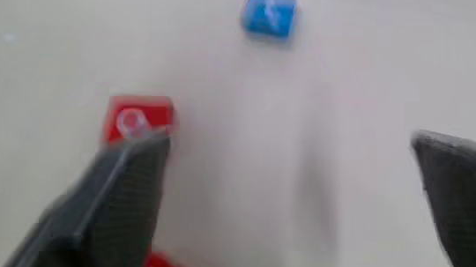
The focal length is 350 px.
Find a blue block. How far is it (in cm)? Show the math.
Location: (269, 11)
Opposite edges: (245, 7), (293, 17)
Size in the image = sqrt((293 - 245)^2 + (17 - 7)^2) = 49 px
True size: about 3.1 cm
Depth = focal length * true size / size in the image = 350 * 3.1 / 49 = 22.1 cm
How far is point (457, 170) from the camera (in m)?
0.077
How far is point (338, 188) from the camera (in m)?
0.155
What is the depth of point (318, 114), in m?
0.178
